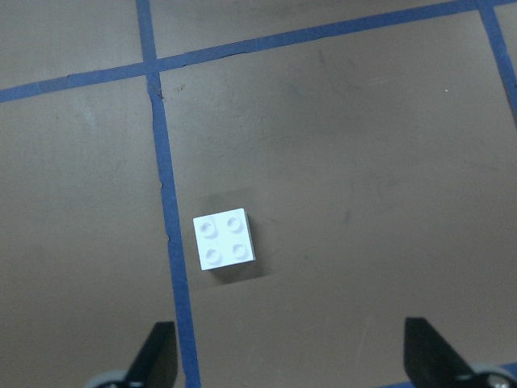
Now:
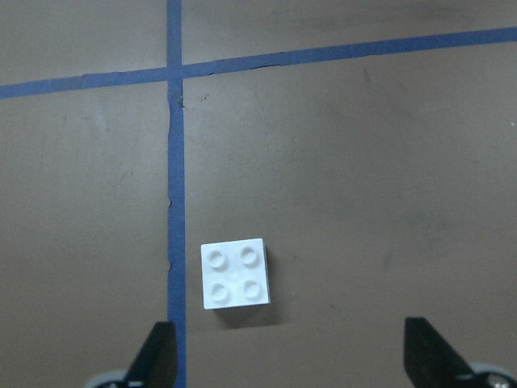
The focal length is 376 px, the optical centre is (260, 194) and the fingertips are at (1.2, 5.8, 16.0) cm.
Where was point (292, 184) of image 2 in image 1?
[264, 159]
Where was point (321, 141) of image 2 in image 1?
[286, 119]
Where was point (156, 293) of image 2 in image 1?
[160, 262]
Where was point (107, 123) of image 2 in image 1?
[96, 118]
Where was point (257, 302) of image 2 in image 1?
[244, 260]
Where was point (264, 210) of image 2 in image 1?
[243, 184]
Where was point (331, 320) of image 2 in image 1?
[306, 268]
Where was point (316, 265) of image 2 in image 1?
[290, 225]
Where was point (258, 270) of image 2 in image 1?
[243, 234]
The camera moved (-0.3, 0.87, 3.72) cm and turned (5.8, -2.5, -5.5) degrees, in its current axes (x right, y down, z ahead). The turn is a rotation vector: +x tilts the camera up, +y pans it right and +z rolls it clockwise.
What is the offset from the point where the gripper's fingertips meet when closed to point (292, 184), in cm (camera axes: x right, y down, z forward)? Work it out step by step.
Match in image 1: (264, 159)
Lens distortion: small
With the camera's turn undone = (264, 159) rotated by (-5.8, 2.5, 5.5) degrees = (282, 198)
Shift in y = 198 - 184 = 14 px
Pixels from centre = 198 - 194 = 4 px
Depth = (focal length * move down - pixels from centre * move ahead) / shift = (376 * 0.87 - 4 * 3.72) / 14 = (327.12 - 14.88) / 14 = 312.24 / 14 = 22.3 cm
Right of the camera = (x - centre x) * depth / focal length = (292 - 260) * 22.3 / 376 = 1.9 cm
Down from the camera = (y - centre y) * depth / focal length = (184 - 194) * 22.3 / 376 = -0.6 cm
From the fingertips = (right, down, depth) - fingertips = (1.9, -0.6, 22.3) - (1.2, 5.8, 16.0) = (0.7, -6.4, 6.3) cm
Between the fingers? no
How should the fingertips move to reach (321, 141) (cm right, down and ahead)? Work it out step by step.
Match in image 1: (286, 119)
Lens distortion: small
With the camera's turn undone = (286, 119) rotated by (-5.8, 2.5, 5.5) degrees = (307, 161)
Shift in y = 161 - 141 = 20 px
Pixels from centre = 161 - 194 = -33 px
Depth = (focal length * move down - pixels from centre * move ahead) / shift = (376 * 0.87 - (-33) * 3.72) / 20 = (327.12 - (-122.76)) / 20 = 449.88 / 20 = 22.5 cm
Right of the camera = (x - centre x) * depth / focal length = (321 - 260) * 22.5 / 376 = 3.7 cm
Down from the camera = (y - centre y) * depth / focal length = (141 - 194) * 22.5 / 376 = -3.2 cm
From the fingertips = (right, down, depth) - fingertips = (3.7, -3.2, 22.5) - (1.2, 5.8, 16.0) = (2.5, -9.0, 6.5) cm
Between the fingers? no
